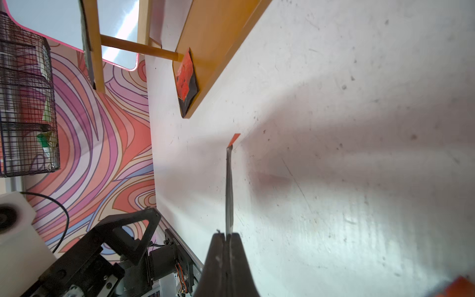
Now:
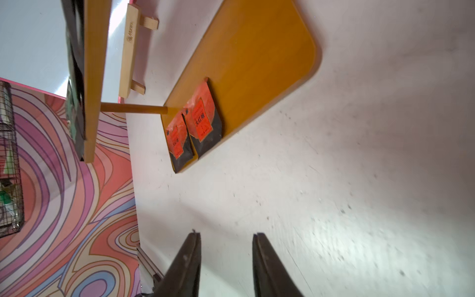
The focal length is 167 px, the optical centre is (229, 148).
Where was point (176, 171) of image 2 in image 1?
[183, 116]
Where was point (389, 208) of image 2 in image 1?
[402, 56]
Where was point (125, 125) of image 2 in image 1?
[146, 94]
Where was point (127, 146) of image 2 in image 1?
[147, 114]
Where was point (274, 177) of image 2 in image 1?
[272, 82]
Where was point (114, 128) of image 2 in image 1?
[137, 96]
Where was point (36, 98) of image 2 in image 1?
[71, 63]
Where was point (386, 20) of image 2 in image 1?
out of view
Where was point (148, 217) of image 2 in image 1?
[163, 172]
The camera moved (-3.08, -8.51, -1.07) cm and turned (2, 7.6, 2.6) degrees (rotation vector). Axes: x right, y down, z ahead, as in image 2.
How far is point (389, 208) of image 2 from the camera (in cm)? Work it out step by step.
Same point in image 1: (402, 56)
Lens distortion: small, but non-square pixels can throw off triangulation
Depth ≈ 11.4 cm
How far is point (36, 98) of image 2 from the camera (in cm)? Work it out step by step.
Same point in image 1: (71, 63)
Lens distortion: small, but non-square pixels can throw off triangulation
Depth ≈ 51.4 cm
